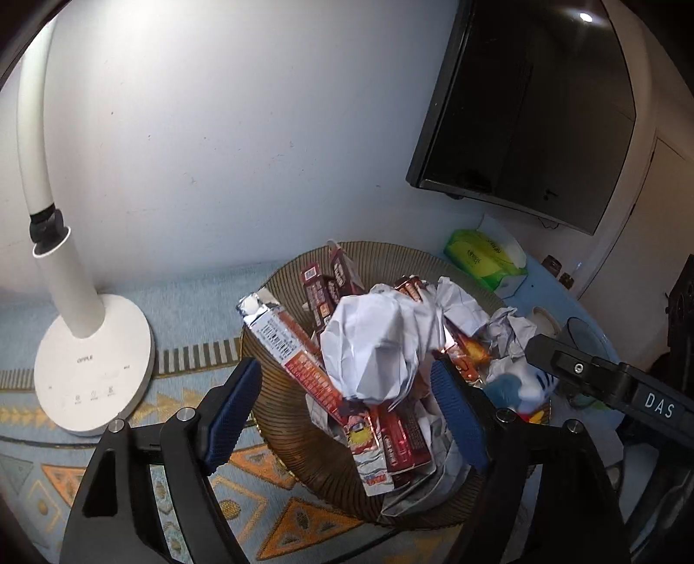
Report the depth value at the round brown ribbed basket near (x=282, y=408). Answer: The depth of the round brown ribbed basket near (x=282, y=408) is 161 mm.
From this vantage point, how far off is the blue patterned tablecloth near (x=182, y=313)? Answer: The estimated depth of the blue patterned tablecloth near (x=182, y=313) from the camera is 244 mm.
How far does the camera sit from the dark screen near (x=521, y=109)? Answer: The range from the camera to the dark screen near (x=521, y=109) is 176 mm.
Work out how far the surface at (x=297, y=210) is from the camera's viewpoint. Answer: Seen from the camera, the surface at (x=297, y=210) lies at a depth of 296 mm.
